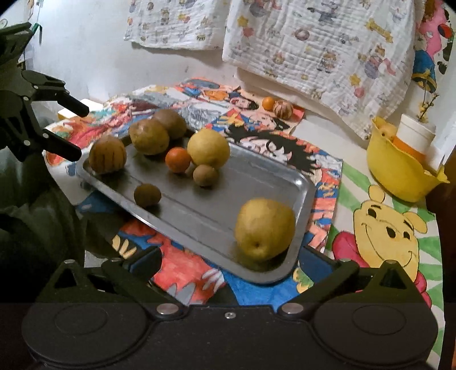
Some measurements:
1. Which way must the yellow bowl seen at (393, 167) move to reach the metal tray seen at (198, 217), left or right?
left
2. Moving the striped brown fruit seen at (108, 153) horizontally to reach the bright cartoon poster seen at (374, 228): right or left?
right
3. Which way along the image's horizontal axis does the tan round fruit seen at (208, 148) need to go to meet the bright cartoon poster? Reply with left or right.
right
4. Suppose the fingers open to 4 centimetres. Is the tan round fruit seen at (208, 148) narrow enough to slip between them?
no
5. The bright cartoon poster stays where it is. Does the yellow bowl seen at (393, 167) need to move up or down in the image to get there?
down
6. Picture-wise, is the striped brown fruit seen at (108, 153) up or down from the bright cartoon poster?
up
